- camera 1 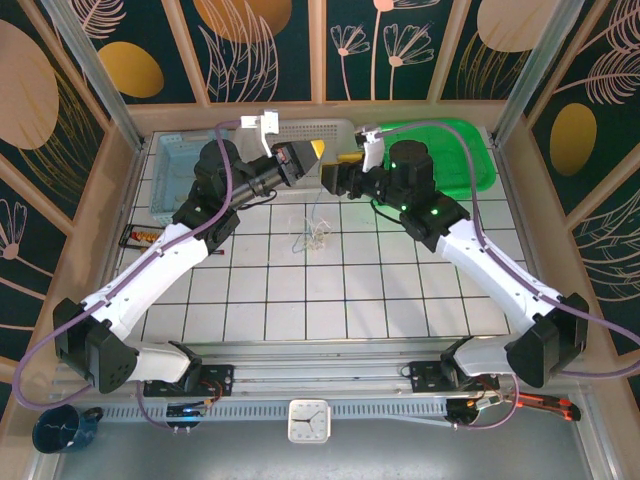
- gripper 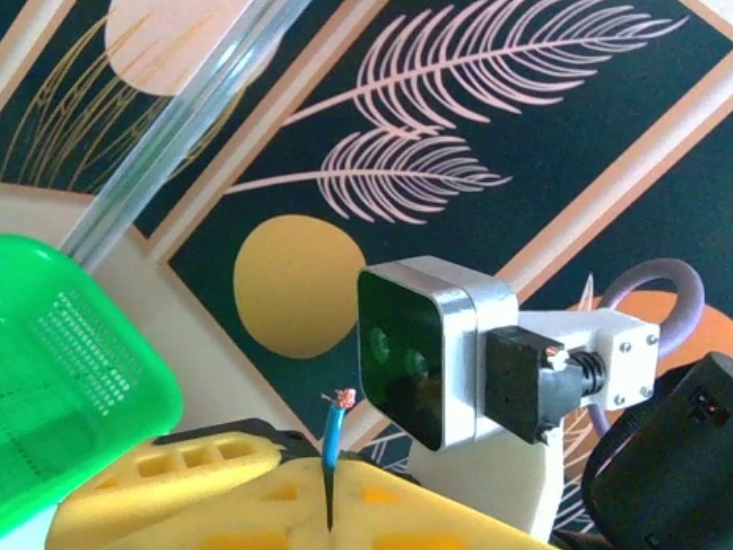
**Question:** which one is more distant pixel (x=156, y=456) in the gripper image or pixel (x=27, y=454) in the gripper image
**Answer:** Pixel (x=27, y=454) in the gripper image is deeper.

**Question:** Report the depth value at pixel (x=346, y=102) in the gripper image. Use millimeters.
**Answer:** Around 733 mm.

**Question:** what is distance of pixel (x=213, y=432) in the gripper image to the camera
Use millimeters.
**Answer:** The depth is 187 mm.

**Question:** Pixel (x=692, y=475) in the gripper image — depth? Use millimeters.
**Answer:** Looks like 182 mm.

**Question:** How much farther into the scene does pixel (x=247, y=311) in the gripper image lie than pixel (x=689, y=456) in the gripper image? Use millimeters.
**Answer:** By about 599 mm.

